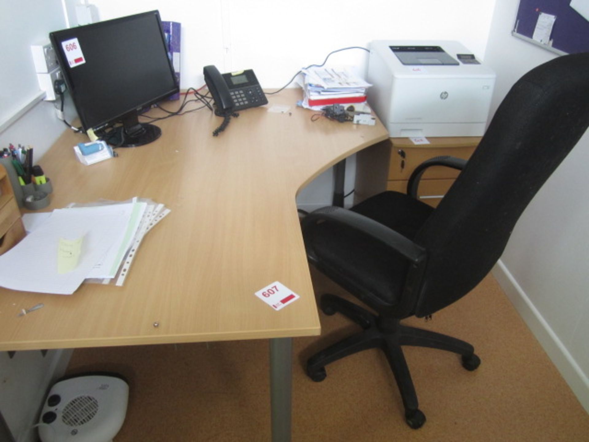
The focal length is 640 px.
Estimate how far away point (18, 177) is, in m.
1.724
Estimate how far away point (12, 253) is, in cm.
152.8
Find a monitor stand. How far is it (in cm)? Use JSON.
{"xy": [133, 132], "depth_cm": 211.1}
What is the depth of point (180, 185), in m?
1.826
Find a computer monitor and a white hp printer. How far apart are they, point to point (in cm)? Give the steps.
Computer monitor: pixel (117, 74), depth ~ 200.5 cm
White hp printer: pixel (429, 88), depth ~ 217.1 cm
Difference across the image ~ 100.5 cm
Depth difference = 217.1 - 200.5 = 16.6 cm
Distance = sqrt(difference across the image**2 + depth difference**2) = sqrt(100.5**2 + 16.6**2) = 101.9 cm
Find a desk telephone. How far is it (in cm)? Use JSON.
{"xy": [234, 90], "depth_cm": 234.1}
